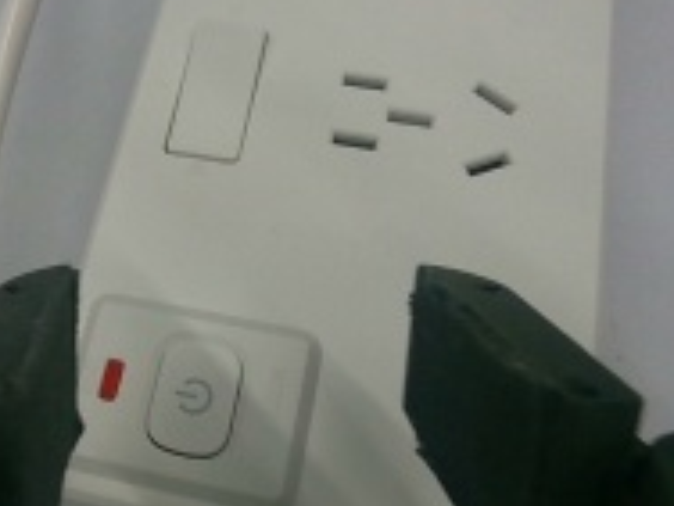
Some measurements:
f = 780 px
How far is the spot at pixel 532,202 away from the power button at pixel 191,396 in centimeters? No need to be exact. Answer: 7
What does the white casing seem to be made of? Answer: Plastic
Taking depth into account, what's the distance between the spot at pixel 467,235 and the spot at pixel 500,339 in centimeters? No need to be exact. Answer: 6
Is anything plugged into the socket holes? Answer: No, they're empty.
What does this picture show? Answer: A white power strip with socket slots, a power button and a small red indicator, seen between two dark gripper fingers.
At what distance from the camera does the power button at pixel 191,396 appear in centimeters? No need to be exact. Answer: 12
